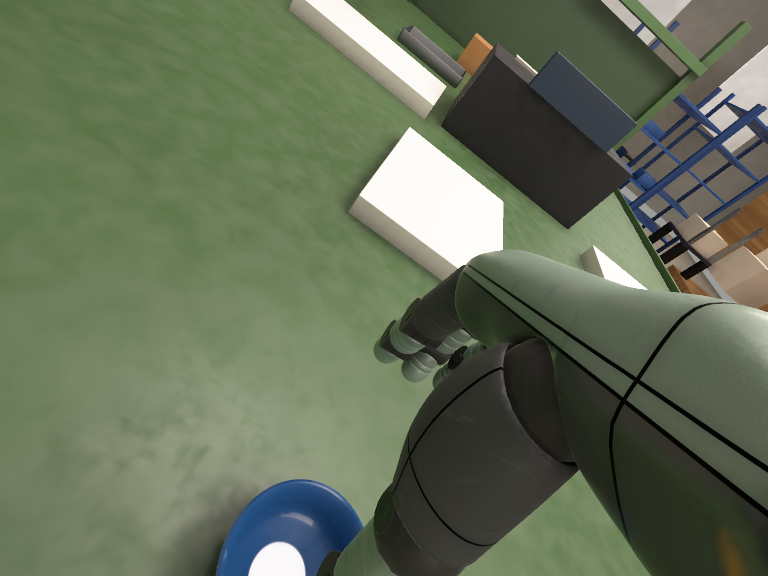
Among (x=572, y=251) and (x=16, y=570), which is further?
(x=572, y=251)

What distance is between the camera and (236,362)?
37.7cm

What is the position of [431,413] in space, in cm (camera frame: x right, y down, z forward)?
(1.2, 3.2, 9.9)

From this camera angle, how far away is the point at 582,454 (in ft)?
0.241

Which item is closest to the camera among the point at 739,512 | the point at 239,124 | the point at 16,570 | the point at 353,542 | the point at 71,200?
the point at 739,512

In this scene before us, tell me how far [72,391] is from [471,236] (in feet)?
2.099

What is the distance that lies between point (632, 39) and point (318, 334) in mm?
2981

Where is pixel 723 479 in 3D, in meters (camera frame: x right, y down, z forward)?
(0.045, 0.025, 0.051)

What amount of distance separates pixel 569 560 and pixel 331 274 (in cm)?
44.8

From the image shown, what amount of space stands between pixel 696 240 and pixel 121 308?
6.968 meters

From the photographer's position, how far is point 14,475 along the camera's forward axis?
0.814ft

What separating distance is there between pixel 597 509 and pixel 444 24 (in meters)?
2.904

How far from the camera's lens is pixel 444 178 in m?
0.865

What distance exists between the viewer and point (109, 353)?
321 mm

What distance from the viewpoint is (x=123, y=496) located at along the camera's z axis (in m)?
0.271

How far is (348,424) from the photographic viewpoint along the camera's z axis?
0.404 metres

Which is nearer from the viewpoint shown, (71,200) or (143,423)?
(143,423)

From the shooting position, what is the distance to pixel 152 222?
0.420 metres

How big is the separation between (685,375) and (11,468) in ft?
1.166

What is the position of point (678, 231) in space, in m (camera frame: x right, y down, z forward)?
(4.394, -0.843, 5.847)

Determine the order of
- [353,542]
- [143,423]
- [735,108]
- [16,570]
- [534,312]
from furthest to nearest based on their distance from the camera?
1. [735,108]
2. [143,423]
3. [16,570]
4. [353,542]
5. [534,312]

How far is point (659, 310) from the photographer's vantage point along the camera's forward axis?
7.2 cm
